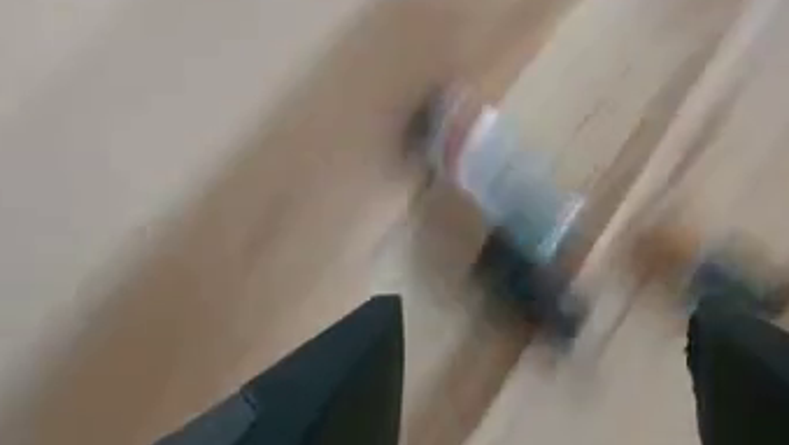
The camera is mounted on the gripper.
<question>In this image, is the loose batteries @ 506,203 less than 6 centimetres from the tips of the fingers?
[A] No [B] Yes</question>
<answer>A</answer>
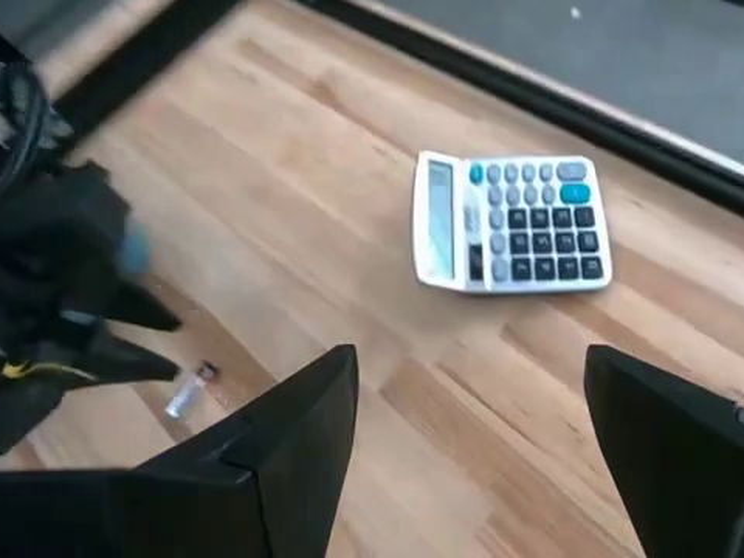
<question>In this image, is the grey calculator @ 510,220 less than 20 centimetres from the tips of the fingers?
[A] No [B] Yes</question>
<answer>A</answer>
